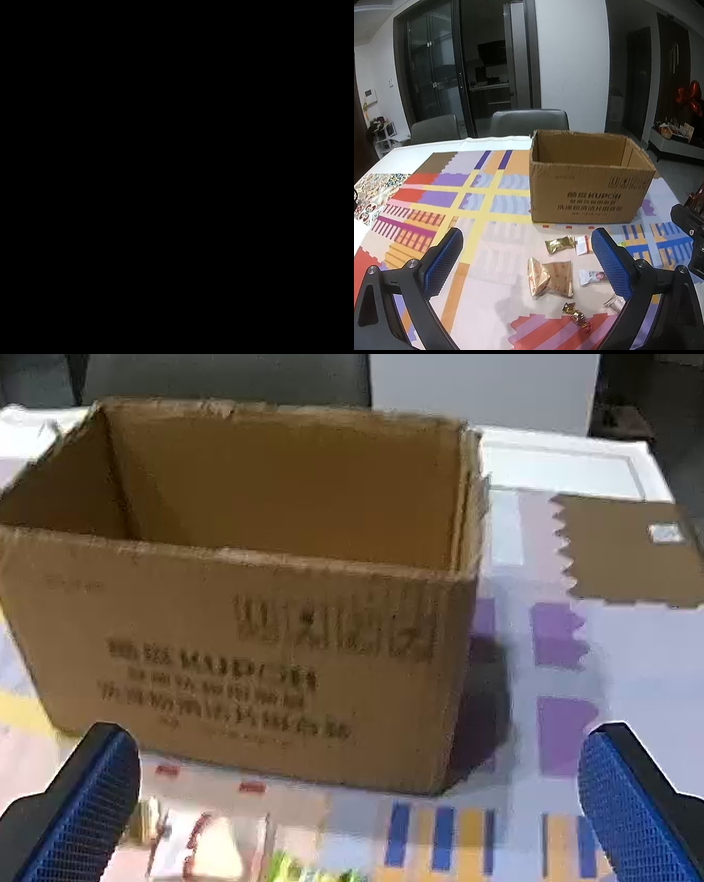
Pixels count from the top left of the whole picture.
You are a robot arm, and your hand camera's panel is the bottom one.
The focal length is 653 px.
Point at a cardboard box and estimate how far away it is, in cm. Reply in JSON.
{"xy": [243, 600], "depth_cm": 25.9}
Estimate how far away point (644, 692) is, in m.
0.383
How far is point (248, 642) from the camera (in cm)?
27.2
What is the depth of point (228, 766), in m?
0.343
